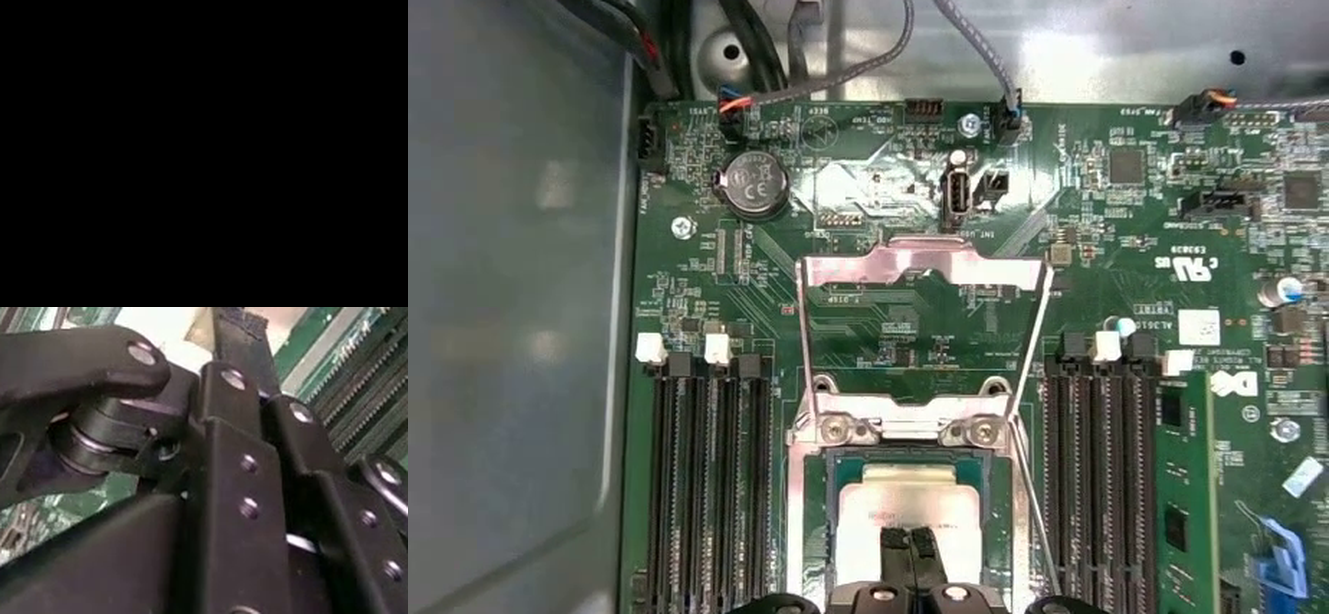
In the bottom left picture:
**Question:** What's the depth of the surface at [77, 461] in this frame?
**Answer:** 11.2 cm.

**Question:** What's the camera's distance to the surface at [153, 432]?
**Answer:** 11.4 cm.

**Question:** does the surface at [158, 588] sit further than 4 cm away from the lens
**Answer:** Yes.

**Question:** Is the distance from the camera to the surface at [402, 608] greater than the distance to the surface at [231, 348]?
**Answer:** No.

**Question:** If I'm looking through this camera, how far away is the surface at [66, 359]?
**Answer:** 10.0 cm.

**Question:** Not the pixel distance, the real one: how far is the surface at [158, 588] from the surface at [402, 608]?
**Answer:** 3.3 cm.

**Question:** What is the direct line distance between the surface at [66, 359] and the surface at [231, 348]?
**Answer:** 5.2 cm.

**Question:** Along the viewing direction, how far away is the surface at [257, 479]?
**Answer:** 9.4 cm.

